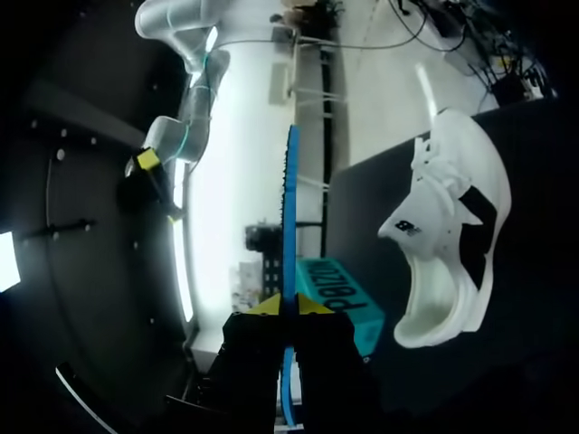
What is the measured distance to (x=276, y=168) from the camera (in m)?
2.992

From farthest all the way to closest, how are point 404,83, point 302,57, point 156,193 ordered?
point 302,57, point 404,83, point 156,193

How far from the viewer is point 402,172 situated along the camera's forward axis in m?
0.329

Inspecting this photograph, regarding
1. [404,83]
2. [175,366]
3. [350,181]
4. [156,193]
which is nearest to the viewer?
[156,193]

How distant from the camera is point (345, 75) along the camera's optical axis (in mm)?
2183

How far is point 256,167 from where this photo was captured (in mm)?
2964

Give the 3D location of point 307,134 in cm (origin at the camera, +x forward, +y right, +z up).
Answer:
(300.7, 28.5, 149.1)

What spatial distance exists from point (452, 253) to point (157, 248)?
138.63 inches

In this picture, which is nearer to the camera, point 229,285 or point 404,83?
point 404,83

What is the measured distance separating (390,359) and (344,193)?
1.771ft

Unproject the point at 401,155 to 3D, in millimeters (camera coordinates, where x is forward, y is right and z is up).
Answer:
(326, 226, 134)

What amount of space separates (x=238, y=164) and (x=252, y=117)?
0.879 meters

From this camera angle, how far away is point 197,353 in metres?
2.674

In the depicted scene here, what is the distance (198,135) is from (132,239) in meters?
2.937

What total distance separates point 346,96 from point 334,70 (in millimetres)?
979

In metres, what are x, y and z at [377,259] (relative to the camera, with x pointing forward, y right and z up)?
(0.420, 0.209, -0.089)

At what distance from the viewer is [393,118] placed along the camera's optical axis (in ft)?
4.338

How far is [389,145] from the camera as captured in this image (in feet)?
4.777

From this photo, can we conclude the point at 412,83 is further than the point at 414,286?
Yes

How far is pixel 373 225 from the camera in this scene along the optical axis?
0.452 m

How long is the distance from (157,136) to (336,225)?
0.669 metres

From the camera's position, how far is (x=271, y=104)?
9.446 feet

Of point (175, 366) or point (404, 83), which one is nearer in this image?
point (404, 83)
